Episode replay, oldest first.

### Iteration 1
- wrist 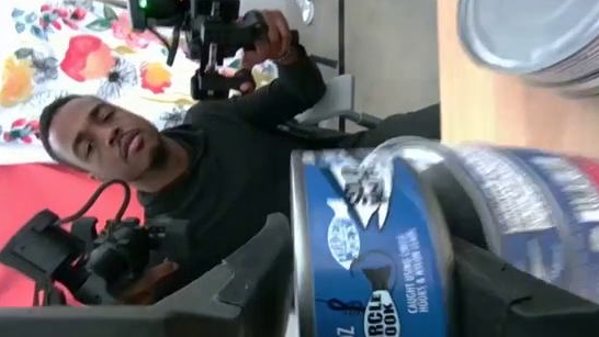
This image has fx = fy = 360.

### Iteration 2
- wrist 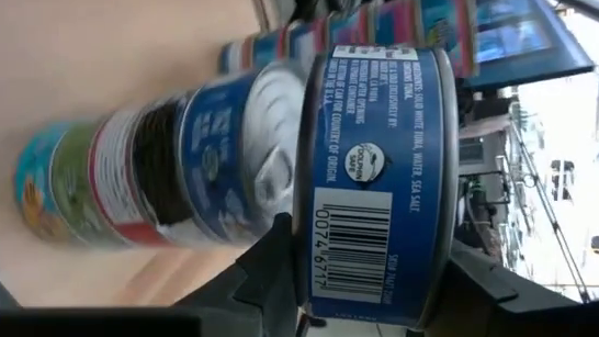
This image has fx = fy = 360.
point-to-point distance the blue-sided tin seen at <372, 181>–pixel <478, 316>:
0.03 metres.
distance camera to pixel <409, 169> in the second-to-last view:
0.08 metres.
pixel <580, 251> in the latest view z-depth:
3.58 metres.
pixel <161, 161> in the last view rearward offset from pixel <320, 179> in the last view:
0.08 metres.
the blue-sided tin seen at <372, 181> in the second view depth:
0.08 metres.
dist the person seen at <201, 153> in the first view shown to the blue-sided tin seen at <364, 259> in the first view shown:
0.63 metres.
